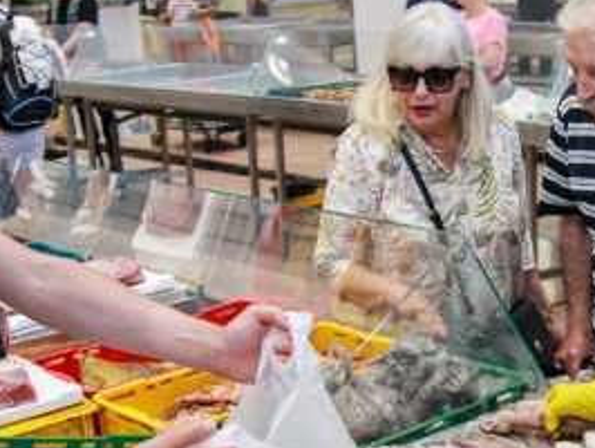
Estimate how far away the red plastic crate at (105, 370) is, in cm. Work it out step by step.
Endpoints: (37, 364), (176, 365)
Physical size ≈ 38.7 cm
Size in pixels = √((176 - 37)² + (365 - 364)²) = 139 px
Focal length ≈ 1260 px
Distance from the camera = focal length × physical size / size in pixels = 1260 × 38.7 / 139 = 350.8 cm
